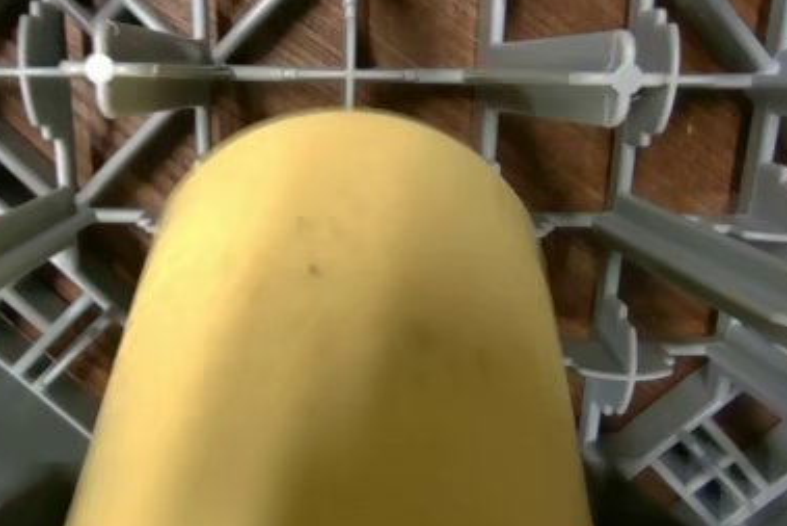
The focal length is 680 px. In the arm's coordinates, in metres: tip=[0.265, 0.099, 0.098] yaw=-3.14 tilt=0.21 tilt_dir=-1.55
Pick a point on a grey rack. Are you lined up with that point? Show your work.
Grey rack: pixel (671, 71)
Going straight down, the gripper lands at: (336, 289)
Gap right in the image ≈ 0.075 m
Gap up in the image ≈ 0.062 m
Image right, in the arm's axes = (cos(yaw), sin(yaw)) = (cos(-3.14), sin(-3.14)) = (-1.000, -0.002)
Image up, in the arm's axes = (-sin(yaw), cos(yaw)) = (0.002, -1.000)
Move = gap right · image right + gap up · image up = 0.075 · (-1.000, -0.002) + 0.062 · (0.002, -1.000) = (-0.075, -0.062) m
New position = tip + move = (0.265, 0.099) + (-0.075, -0.062) = (0.190, 0.037) m
Length of the move = √((-0.075)² + (-0.062)²) = 0.097 m
Lined up (within 0.02 m)? 0.097 ≥ 0.02, so no
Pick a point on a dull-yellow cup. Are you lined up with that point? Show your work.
Dull-yellow cup: pixel (337, 385)
Going straight down, the gripper lands at: (336, 289)
Gap right in the image ≈ 0.001 m
Gap up in the image ≈ 0.025 m, ignoring height (the point only appears below the landing spot because of the viewpoint)
Image right, in the arm's axes = (cos(yaw), sin(yaw)) = (cos(-3.14), sin(-3.14)) = (-1.000, -0.002)
Image up, in the arm's axes = (-sin(yaw), cos(yaw)) = (0.002, -1.000)
Move = gap right · image right + gap up · image up = 0.001 · (-1.000, -0.002) + 0.025 · (0.002, -1.000) = (-0.001, -0.025) m
New position = tip + move = (0.265, 0.099) + (-0.001, -0.025) = (0.264, 0.074) m
Length of the move = √((-0.001)² + (-0.025)²) = 0.025 m
Lined up (within 0.02 m)? 0.025 ≥ 0.02, so no
